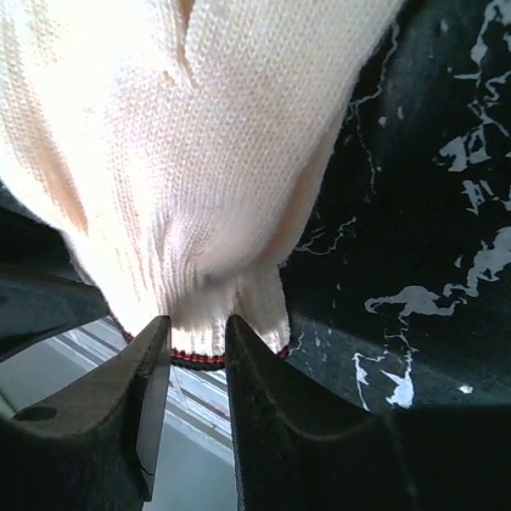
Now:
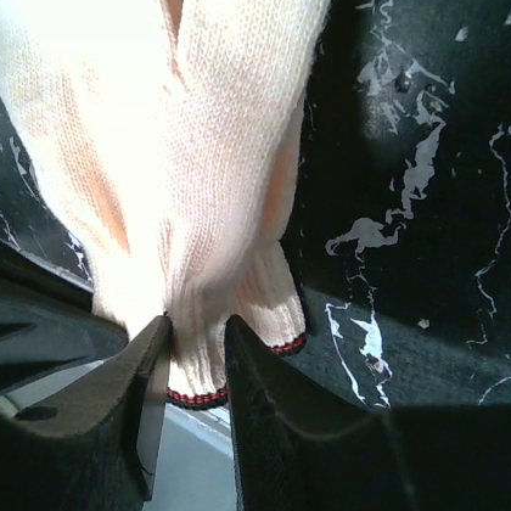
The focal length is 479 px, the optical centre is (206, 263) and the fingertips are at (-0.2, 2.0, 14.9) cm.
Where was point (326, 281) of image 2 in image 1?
[358, 333]
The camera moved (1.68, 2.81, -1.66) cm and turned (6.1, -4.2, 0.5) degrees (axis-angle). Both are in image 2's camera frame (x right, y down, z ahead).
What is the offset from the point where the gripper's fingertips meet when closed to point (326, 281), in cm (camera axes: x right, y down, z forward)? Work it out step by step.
In image 1: (358, 333)
Lens distortion: small
Corrected for the turn = (358, 333) rotated by (-6.1, 4.2, -0.5) degrees = (402, 387)
Parallax in y = 387 - 281 = 106 px
Pixels from centre = 387 - 263 = 124 px
Depth = (focal length · move down - pixels from centre · move ahead) / parallax = (479 · 2.81 - 124 · (-1.66)) / 106 = (1345.99 - (-205.84)) / 106 = 1551.83 / 106 = 14.6 cm
Right of the camera = (x - centre x) · depth / focal length = (326 - 206) · 14.6 / 479 = 3.7 cm
Down from the camera = (y - centre y) · depth / focal length = (281 - 263) · 14.6 / 479 = 0.5 cm
From the fingertips = (right, down, depth) - fingertips = (3.7, 0.5, 14.6) - (-0.2, 2.0, 14.9) = (3.9, -1.5, -0.3) cm
Between the fingers? maybe
